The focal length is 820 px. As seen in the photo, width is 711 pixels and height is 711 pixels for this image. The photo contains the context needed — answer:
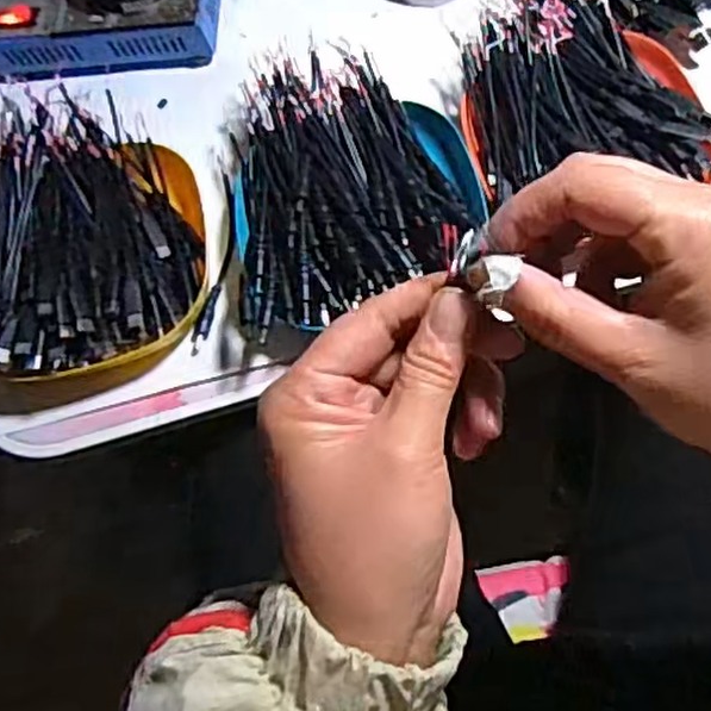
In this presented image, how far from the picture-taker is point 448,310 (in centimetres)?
27.5

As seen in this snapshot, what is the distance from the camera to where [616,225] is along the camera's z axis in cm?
23.8

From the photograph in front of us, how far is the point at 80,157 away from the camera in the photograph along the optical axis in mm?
494

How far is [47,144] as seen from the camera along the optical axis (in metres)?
0.493

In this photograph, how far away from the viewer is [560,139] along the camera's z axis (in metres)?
0.429

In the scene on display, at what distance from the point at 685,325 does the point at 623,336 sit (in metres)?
0.019

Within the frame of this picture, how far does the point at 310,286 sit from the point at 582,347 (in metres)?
0.216

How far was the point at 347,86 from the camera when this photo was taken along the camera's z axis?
1.567 feet

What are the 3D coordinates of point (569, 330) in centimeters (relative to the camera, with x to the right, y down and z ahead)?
(6.8, -0.9, 25.0)

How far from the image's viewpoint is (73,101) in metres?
0.503

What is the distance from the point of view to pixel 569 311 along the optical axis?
0.250 metres

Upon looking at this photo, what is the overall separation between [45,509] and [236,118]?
390 mm

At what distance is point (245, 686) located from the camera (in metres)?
0.272

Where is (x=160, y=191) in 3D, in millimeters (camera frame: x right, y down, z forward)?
(-114, -103, 500)

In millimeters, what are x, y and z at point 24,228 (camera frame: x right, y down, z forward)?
(-180, -76, 477)

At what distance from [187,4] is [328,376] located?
35.4 centimetres
